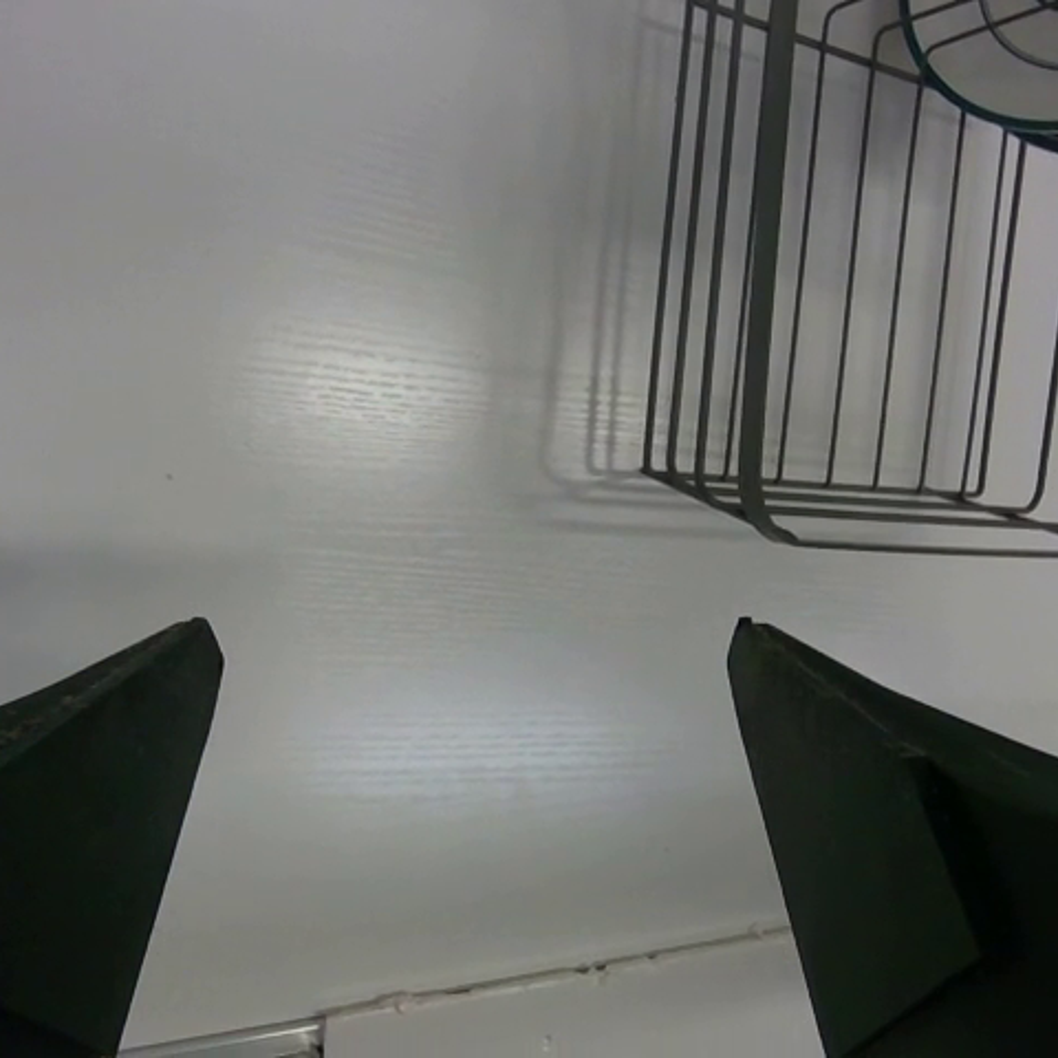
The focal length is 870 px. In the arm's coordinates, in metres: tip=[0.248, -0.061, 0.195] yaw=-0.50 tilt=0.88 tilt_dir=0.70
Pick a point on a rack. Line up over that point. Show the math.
Rack: at (929, 342)
Going straight down, the gripper lands at: (280, 549)
Error right in the image ~ 0.324 m
Error up in the image ~ 0.094 m
Image right, in the arm's axes = (cos(yaw), sin(yaw)) = (cos(-0.50), sin(-0.50)) = (0.878, -0.479)
Image up, in the arm's axes = (-sin(yaw), cos(yaw)) = (0.479, 0.878)
Move = error right * image right + error up * image up = 0.324 * (0.878, -0.479) + 0.094 * (0.479, 0.878) = (0.329, -0.073) m
New position = tip + move = (0.248, -0.061) + (0.329, -0.073) = (0.577, -0.134) m
Distance to move = sqrt(0.329**2 + (-0.073)**2) = 0.337 m
Lined up before the move (within 0.02 m)? 0.337 >= 0.02, so no
